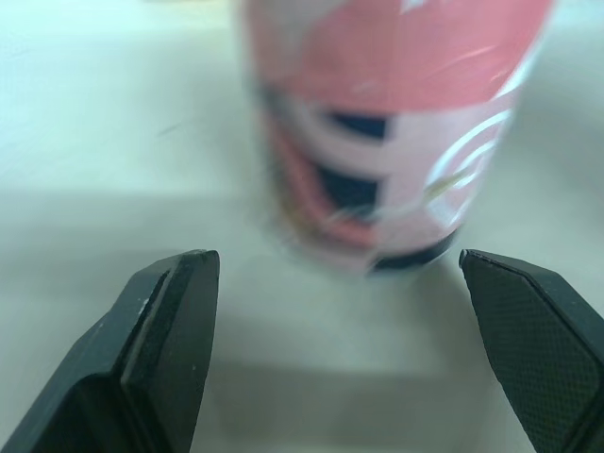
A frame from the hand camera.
In this picture, how far from the camera is pixel column 547, row 343, in centimeters? Tell me briefly.
Pixel column 547, row 343 is at a depth of 6.6 cm.
Find the distance between pixel column 490, row 148 and pixel column 447, row 401. Use centimeters. Use a full sentence.
Pixel column 447, row 401 lies at a distance from pixel column 490, row 148 of about 5.9 cm.
Which is farther out, pixel column 416, row 310 or pixel column 439, row 150? Use a full sentence.
From the camera's viewpoint, the farther of pixel column 416, row 310 and pixel column 439, row 150 is pixel column 416, row 310.
Looking at this photo, what's the depth of pixel column 206, row 193, in centimeters? Use a full sentence.
Pixel column 206, row 193 has a depth from the camera of 13.1 cm.
So how far is pixel column 206, row 193 from pixel column 416, row 310, in centimeters? Use a full sentence.
Measured point to point, pixel column 206, row 193 and pixel column 416, row 310 are 8.0 cm apart.
Could you estimate how far pixel column 447, row 401 is from the camera, in centimeters? Use a full sentence.
From the viewpoint of this photo, pixel column 447, row 401 is 8.4 cm away.
